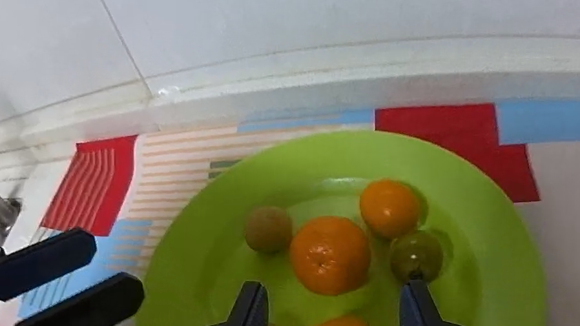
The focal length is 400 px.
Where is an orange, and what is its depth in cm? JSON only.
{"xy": [329, 252], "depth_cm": 18.7}
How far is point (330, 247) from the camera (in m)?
0.188
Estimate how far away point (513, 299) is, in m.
0.170
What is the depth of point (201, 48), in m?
0.274
